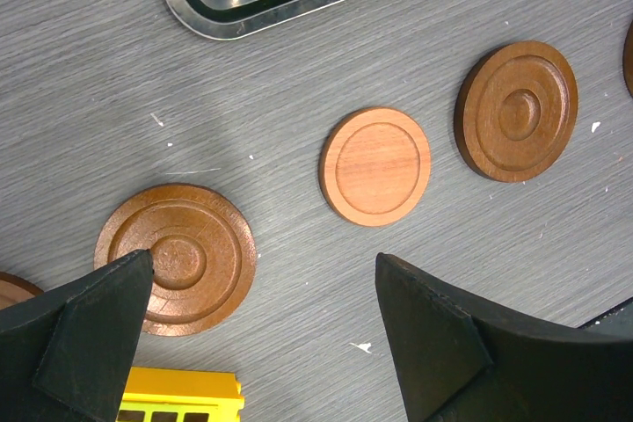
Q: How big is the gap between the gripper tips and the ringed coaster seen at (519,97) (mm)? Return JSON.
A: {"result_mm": 274}
